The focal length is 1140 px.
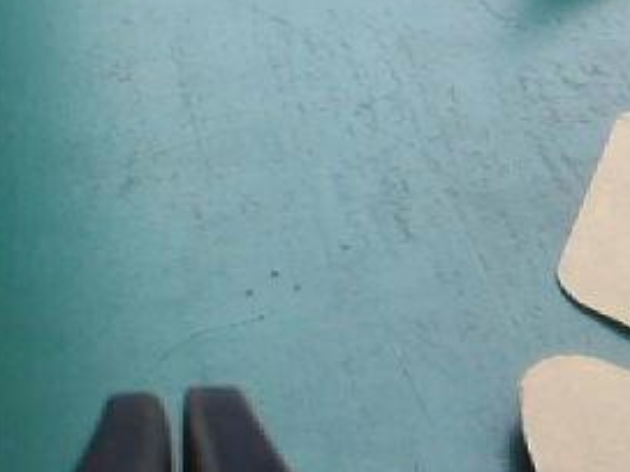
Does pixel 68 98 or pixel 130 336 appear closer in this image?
pixel 130 336

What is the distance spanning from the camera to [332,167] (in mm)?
454

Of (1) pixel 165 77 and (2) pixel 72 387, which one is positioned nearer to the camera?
(2) pixel 72 387

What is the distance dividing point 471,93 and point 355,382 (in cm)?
17.6

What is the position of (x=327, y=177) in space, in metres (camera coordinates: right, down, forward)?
(0.005, -0.023, 0.448)

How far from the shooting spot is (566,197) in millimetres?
445

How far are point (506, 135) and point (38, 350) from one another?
0.690 feet

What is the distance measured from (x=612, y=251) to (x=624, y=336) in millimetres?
42

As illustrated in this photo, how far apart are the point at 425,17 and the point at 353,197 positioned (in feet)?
0.471

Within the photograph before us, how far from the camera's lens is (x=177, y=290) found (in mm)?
397

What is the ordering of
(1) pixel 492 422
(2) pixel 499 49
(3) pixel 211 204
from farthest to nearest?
1. (2) pixel 499 49
2. (3) pixel 211 204
3. (1) pixel 492 422

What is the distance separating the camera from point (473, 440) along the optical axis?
0.354m

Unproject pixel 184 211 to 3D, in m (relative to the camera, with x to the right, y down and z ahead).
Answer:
(-0.049, -0.009, 0.429)

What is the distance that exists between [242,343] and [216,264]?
0.040m

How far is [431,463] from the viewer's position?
346 millimetres

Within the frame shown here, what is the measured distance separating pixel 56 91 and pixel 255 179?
4.24 inches

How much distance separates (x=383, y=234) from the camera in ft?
1.388

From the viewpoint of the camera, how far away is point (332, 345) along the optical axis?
0.380 meters

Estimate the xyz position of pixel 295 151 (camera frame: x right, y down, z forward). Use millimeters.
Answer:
(-8, -34, 461)

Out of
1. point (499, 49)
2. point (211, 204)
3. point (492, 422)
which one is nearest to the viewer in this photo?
point (492, 422)

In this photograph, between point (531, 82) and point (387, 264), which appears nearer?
point (387, 264)

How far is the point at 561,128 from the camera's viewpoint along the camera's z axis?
47.9 cm

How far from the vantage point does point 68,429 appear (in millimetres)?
349
